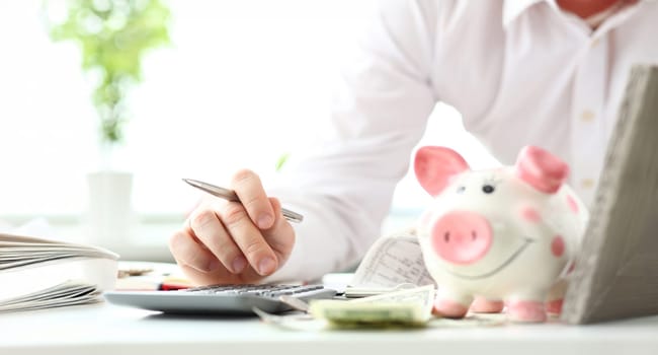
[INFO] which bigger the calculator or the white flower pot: the calculator
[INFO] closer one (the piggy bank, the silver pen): the piggy bank
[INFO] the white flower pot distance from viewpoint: 2.49 m
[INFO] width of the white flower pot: 0.07 m
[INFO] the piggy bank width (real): 0.13 m
